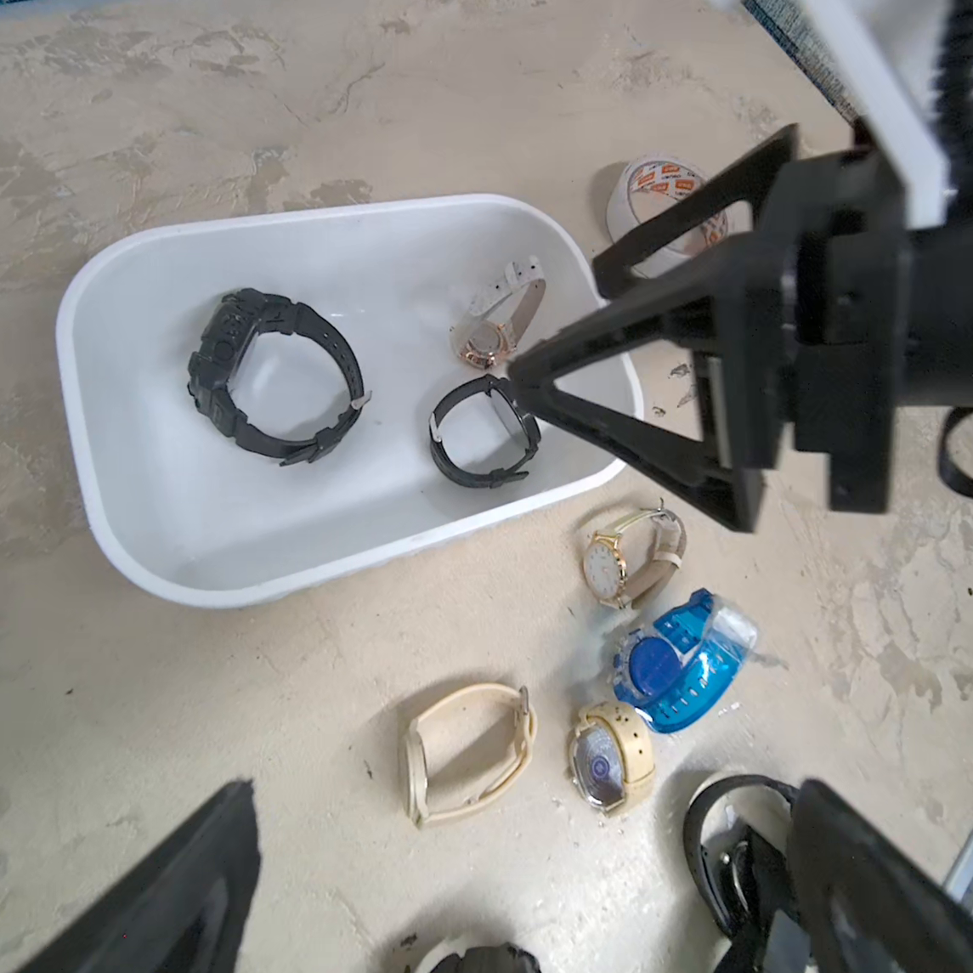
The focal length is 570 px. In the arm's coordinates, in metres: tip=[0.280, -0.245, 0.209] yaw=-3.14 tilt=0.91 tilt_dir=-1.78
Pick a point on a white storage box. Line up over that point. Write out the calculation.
White storage box: at (223, 529)
Where the gripper would land: (428, 770)
Error right in the image ≈ -0.101 m
Error up in the image ≈ 0.098 m
Image right, in the arm's axes = (cos(yaw), sin(yaw)) = (cos(-3.14), sin(-3.14)) = (-1.000, -0.002)
Image up, in the arm's axes = (-sin(yaw), cos(yaw)) = (0.002, -1.000)
Move = error right × image right + error up × image up = -0.101 × (-1.000, -0.002) + 0.098 × (0.002, -1.000) = (0.101, -0.098) m
Target = tip + move = (0.280, -0.245) + (0.101, -0.098) = (0.381, -0.343) m
Length of the move = √(0.101² + (-0.098)²) = 0.141 m
Lined up already (within 0.02 m)? 0.141 ≥ 0.02, so no
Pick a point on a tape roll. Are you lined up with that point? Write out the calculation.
Tape roll: at (659, 179)
Where the gripper would land: (428, 770)
Error right in the image ≈ 0.147 m
Error up in the image ≈ 0.370 m
Image right, in the arm's axes = (cos(yaw), sin(yaw)) = (cos(-3.14), sin(-3.14)) = (-1.000, -0.002)
Image up, in the arm's axes = (-sin(yaw), cos(yaw)) = (0.002, -1.000)
Move = error right × image right + error up × image up = 0.147 × (-1.000, -0.002) + 0.370 × (0.002, -1.000) = (-0.146, -0.370) m
Target = tip + move = (0.280, -0.245) + (-0.146, -0.370) = (0.134, -0.615) m
Length of the move = √((-0.146)² + (-0.370)²) = 0.398 m
Lined up (within 0.02 m)? 0.398 ≥ 0.02, so no
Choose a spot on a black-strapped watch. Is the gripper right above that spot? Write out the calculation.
Black-strapped watch: at (251, 313)
Where the gripper would land: (428, 770)
Error right in the image ≈ -0.097 m
Error up in the image ≈ 0.184 m
Image right, in the arm's axes = (cos(yaw), sin(yaw)) = (cos(-3.14), sin(-3.14)) = (-1.000, -0.002)
Image up, in the arm's axes = (-sin(yaw), cos(yaw)) = (0.002, -1.000)
Move = error right × image right + error up × image up = -0.097 × (-1.000, -0.002) + 0.184 × (0.002, -1.000) = (0.097, -0.184) m
Target = tip + move = (0.280, -0.245) + (0.097, -0.184) = (0.377, -0.429) m
Length of the move = √(0.097² + (-0.184)²) = 0.208 m
Lined up (within 0.02 m)? 0.208 ≥ 0.02, so no
